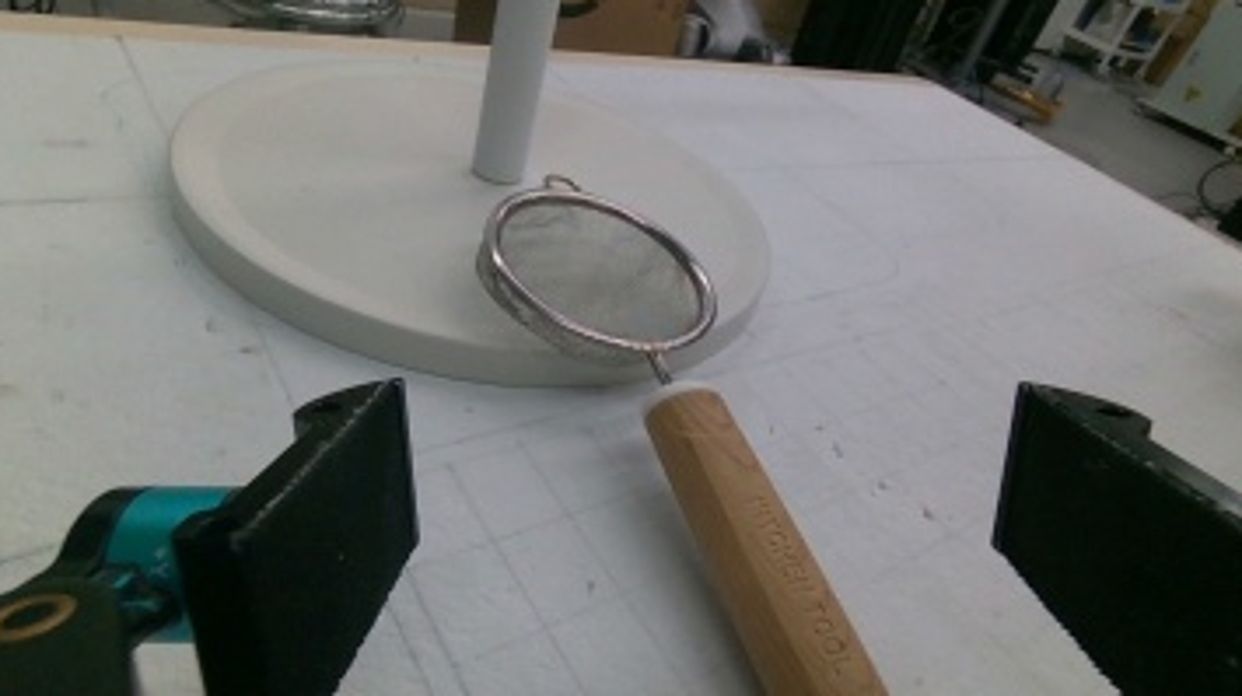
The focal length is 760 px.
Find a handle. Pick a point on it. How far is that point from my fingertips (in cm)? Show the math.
Where the fingertips would meet: pixel (698, 438), depth ≈ 11.4 cm
Handle: pixel (806, 648), depth ≈ 14.9 cm
Ahead = object depth - fingertip depth = 14.9 - 11.4 = 3.5 cm
Right of the fingertips ≈ 2.4 cm
Down from the fingertips ≈ 4.4 cm
Distance = √(ahead² + right² + down²) = √(3.5² + 2.4² + 4.4²) = 6.1 cm
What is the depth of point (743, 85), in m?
0.49
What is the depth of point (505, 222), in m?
0.22
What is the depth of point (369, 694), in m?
0.14
